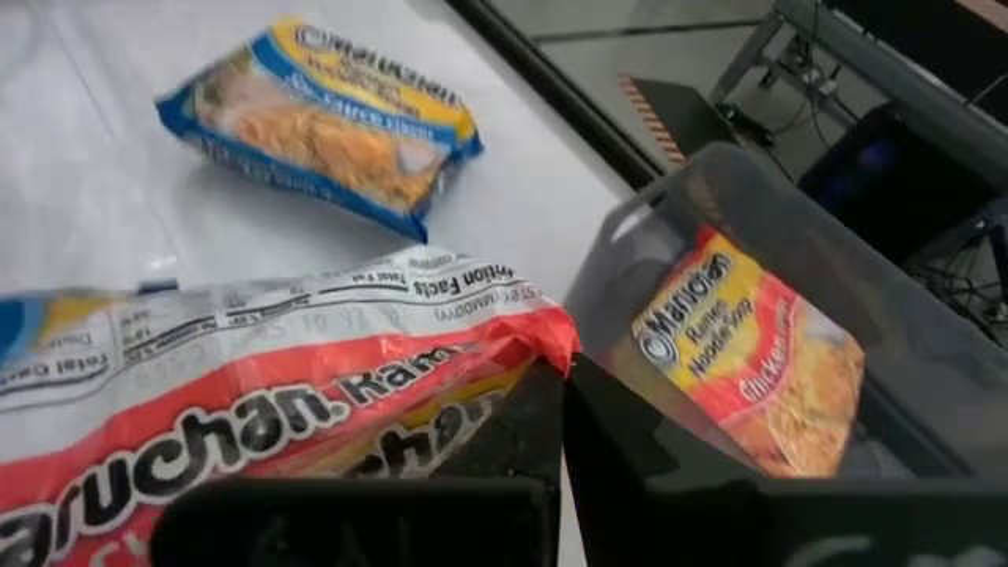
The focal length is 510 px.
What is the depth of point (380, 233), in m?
0.259
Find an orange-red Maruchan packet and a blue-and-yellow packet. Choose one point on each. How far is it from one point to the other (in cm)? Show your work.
Orange-red Maruchan packet: pixel (736, 339), depth ≈ 24.6 cm
Blue-and-yellow packet: pixel (306, 111), depth ≈ 24.7 cm
Offset across the image ≈ 23.7 cm
Depth offset = 24.7 - 24.6 = 0.1 cm
Straight-line distance = √(offset across the image² + depth offset²) = √(23.7² + 0.1²) = 23.7 cm
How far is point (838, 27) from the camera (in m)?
2.058
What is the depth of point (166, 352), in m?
0.077
